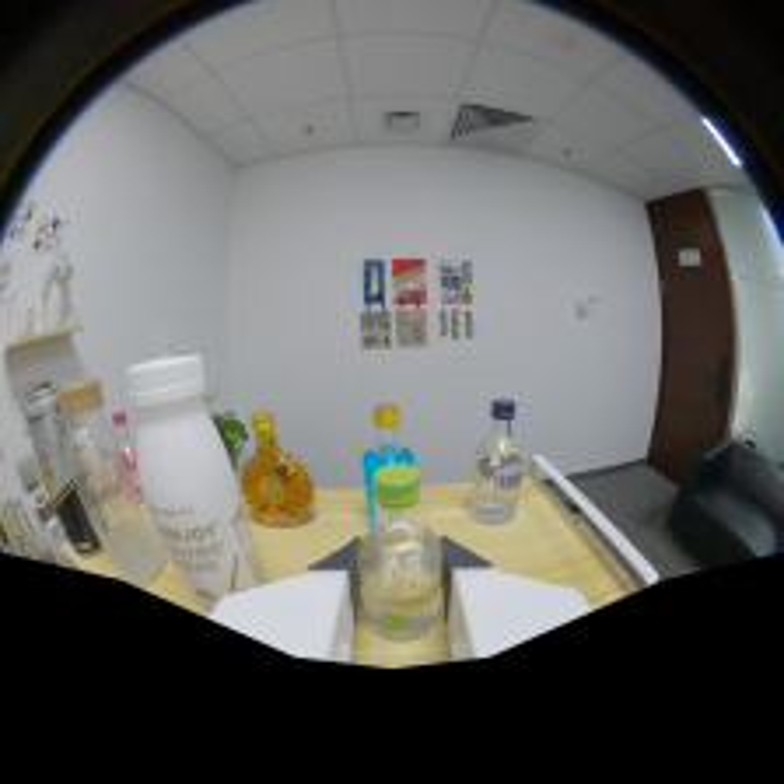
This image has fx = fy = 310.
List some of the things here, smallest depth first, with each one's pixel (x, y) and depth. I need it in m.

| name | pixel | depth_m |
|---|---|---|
| white plastic bottle | [190, 488] | 0.102 |
| clear bottle blue cap | [502, 407] | 0.212 |
| blue liquid bottle | [386, 449] | 0.214 |
| amber liquor bottle | [278, 491] | 0.219 |
| green plant | [232, 435] | 1.285 |
| wall poster | [407, 274] | 1.802 |
| wall poster | [456, 278] | 1.808 |
| wall poster | [376, 330] | 1.869 |

